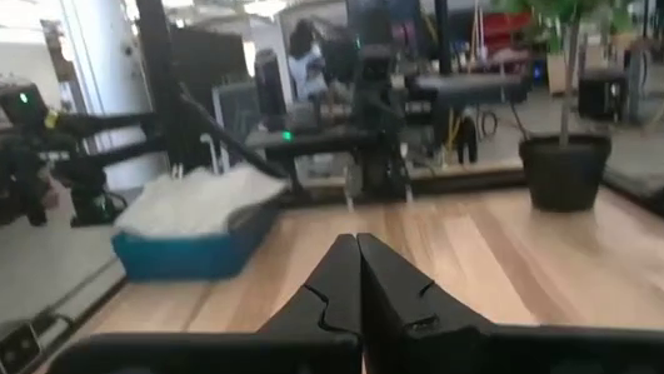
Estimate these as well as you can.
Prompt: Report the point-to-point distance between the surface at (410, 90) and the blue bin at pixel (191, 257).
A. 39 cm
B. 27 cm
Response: A. 39 cm

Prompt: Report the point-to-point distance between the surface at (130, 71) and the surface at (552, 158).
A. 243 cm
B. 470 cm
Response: B. 470 cm

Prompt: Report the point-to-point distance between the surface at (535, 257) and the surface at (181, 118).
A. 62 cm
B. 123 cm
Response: A. 62 cm

